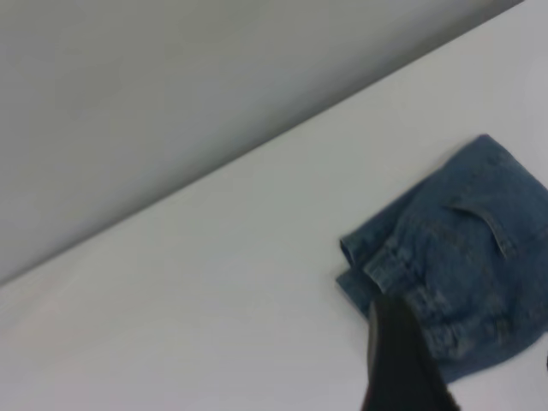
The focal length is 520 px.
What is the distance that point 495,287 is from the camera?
1.890 ft

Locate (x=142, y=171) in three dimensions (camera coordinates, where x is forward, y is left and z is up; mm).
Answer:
(701, 183, 53)

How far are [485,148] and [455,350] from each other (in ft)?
0.813

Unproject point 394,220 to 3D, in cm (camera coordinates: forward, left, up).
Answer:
(64.8, -14.1, -1.2)

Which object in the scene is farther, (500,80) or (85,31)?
(500,80)

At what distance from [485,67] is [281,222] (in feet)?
1.115

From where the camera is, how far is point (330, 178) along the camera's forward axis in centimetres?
70.5

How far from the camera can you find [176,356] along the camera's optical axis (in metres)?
0.634

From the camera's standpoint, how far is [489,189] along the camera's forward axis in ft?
2.035

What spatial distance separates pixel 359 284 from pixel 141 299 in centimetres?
28.5

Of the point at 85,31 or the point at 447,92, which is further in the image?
the point at 447,92

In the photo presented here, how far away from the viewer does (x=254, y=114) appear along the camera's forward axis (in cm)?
72.5

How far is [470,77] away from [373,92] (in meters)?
0.127

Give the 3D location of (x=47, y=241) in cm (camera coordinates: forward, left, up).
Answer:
(70.4, 30.9, -4.0)

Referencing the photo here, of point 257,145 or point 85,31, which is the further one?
point 257,145

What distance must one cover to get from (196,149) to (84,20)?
11.16 inches

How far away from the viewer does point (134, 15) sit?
0.477 metres

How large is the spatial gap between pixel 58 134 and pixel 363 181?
14.49 inches

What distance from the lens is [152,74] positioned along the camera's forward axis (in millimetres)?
561

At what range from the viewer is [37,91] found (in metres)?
0.490

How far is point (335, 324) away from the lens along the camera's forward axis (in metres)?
0.608
